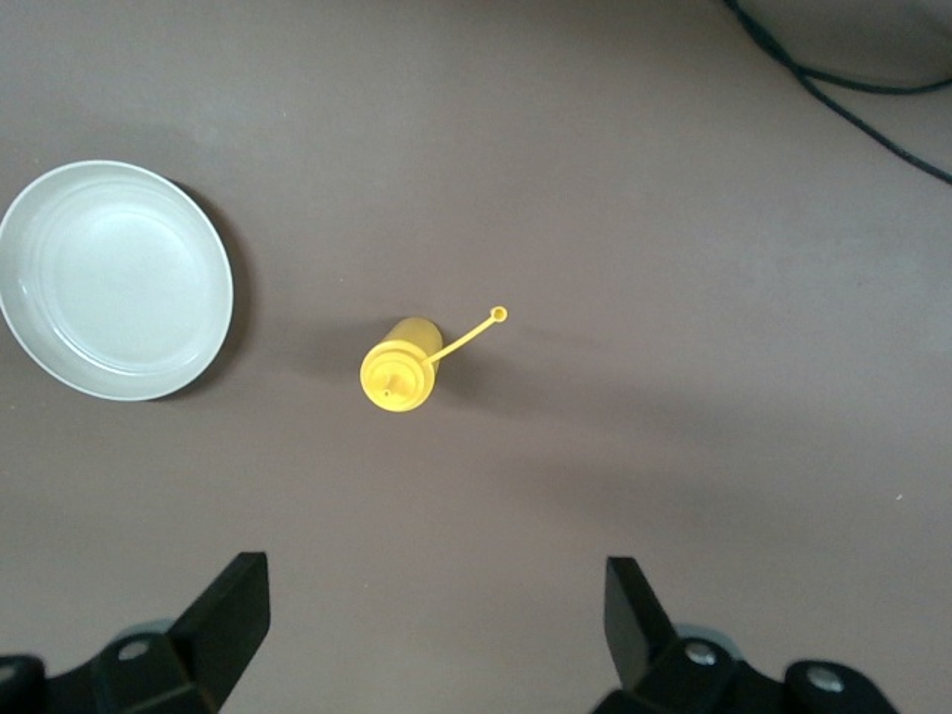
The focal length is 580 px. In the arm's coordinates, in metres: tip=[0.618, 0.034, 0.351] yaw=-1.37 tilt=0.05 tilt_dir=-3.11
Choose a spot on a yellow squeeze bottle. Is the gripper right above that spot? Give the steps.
Yellow squeeze bottle: at (397, 371)
Spot straight below the gripper: (466, 362)
Gap right in the image ~ -0.041 m
Gap up in the image ~ 0.020 m
Image right, in the arm's axes = (cos(yaw), sin(yaw)) = (cos(-1.37), sin(-1.37)) = (0.199, -0.980)
Image up, in the arm's axes = (-sin(yaw), cos(yaw)) = (0.980, 0.199)
Move = gap right * image right + gap up * image up = -0.041 * (0.199, -0.980) + 0.020 * (0.980, 0.199) = (0.011, 0.044) m
Target = tip + move = (0.618, 0.034) + (0.011, 0.044) = (0.629, 0.078) m
Length of the move = sqrt(0.011**2 + 0.044**2) = 0.045 m
Lined up (within 0.02 m)? 0.045 >= 0.02, so no
